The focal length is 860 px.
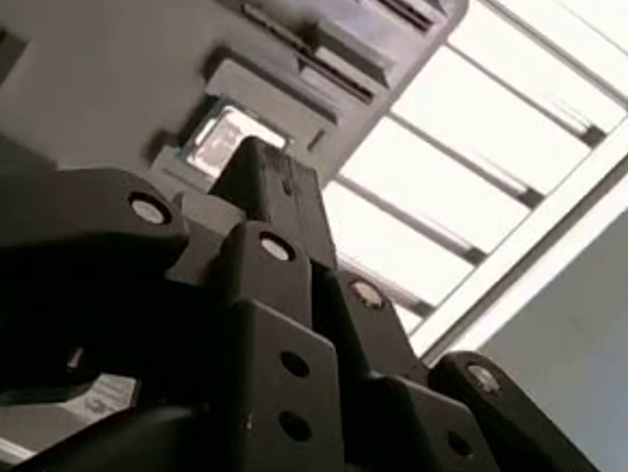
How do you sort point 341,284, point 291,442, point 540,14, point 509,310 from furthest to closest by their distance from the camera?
point 509,310, point 540,14, point 341,284, point 291,442

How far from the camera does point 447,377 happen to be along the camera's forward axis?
0.12 meters

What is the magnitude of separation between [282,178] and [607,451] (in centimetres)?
171.1

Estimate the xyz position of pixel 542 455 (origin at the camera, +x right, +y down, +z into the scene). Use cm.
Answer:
(2.7, 2.6, 10.5)

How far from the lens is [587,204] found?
41.4cm

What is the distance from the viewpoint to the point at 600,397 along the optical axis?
1624 millimetres

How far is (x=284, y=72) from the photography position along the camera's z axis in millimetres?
355

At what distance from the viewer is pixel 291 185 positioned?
5.90 inches

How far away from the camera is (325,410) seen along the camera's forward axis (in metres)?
0.09

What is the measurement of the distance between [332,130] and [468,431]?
0.900 ft

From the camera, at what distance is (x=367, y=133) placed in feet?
1.23

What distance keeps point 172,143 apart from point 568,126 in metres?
0.18

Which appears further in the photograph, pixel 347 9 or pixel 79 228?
pixel 347 9

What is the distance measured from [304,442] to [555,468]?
0.04 m

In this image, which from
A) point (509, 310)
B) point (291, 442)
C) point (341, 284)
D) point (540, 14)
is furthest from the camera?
point (509, 310)

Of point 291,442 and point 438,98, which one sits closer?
point 291,442

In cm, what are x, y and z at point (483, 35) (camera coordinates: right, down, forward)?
(7.1, -8.4, 36.3)

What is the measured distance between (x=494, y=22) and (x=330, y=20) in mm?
70

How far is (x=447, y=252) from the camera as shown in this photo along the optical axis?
16.66 inches

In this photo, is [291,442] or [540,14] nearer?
[291,442]

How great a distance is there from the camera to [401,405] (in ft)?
0.32

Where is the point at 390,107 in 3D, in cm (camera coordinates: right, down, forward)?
(3.2, -5.5, 36.9)

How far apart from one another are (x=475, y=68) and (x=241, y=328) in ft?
0.97
